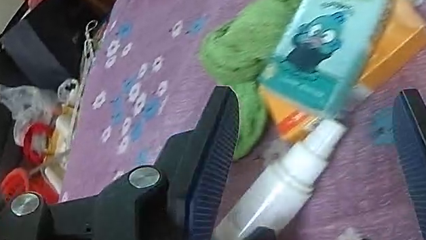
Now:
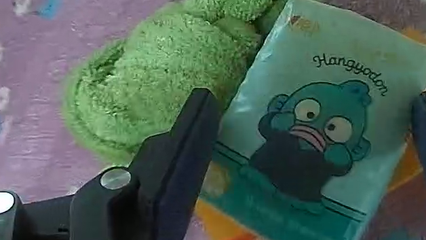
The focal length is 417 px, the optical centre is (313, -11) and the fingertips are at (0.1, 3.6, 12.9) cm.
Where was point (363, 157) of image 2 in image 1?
[339, 48]
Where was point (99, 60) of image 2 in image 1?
[220, 29]
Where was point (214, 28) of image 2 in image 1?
[284, 3]
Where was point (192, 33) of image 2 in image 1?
[270, 6]
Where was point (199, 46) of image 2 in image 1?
[273, 11]
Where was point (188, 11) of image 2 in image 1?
out of view
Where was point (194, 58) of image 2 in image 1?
[269, 17]
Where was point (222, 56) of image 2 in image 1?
[286, 16]
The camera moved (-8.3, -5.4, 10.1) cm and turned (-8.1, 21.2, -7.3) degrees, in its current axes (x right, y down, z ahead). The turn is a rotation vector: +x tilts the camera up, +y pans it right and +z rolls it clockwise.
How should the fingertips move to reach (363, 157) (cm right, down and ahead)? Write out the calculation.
Match in image 1: (339, 48)
Lens distortion: large, but it mostly cancels out here
Without the rotation = (339, 48) rotated by (8.1, -21.2, 7.3) degrees = (177, -18)
Disparity in x = 177 - 363 = -186 px
Pixels from centre = 177 - 313 = -136 px
Depth = (focal length * move right - pixels from centre * move ahead) / disparity = (417 * (-8.3) - (-136) * 10.1) / (-186) = (-3461.1 - (-1373.6)) / (-186) = -2087.5 / (-186) = 11.2 cm
Right of the camera: about 1.4 cm
Down from the camera: about 4.8 cm
From the fingertips = (right, down, depth) - fingertips = (1.4, 4.8, 11.2) - (0.1, 3.6, 12.9) = (1.3, 1.2, -1.7) cm
Would closing now pinch that exact spot? yes
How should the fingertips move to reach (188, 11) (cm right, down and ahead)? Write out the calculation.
Match in image 1: out of view, so can't triangulate
Depth by eye: about 15.4 cm
Right of the camera: about -4.8 cm
Down from the camera: about 0.9 cm
From the fingertips = (right, down, depth) - fingertips = (-4.8, 0.9, 15.4) - (0.1, 3.6, 12.9) = (-4.9, -2.7, 2.5) cm
Would closing now pinch that exact spot? no
